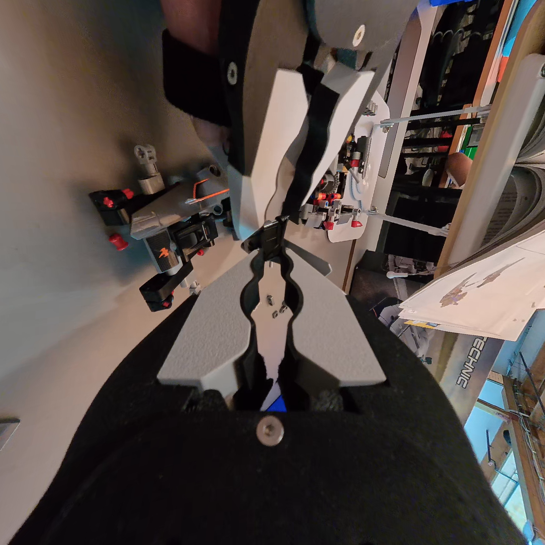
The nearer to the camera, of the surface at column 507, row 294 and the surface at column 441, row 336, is the surface at column 507, row 294.
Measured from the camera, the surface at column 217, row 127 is 11.5 centimetres away.
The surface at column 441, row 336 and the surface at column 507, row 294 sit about 13.6 centimetres from each other.
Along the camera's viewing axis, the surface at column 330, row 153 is 14.4 centimetres out.
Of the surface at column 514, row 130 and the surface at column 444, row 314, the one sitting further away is the surface at column 444, row 314.
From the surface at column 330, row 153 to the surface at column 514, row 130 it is 22.7 centimetres.
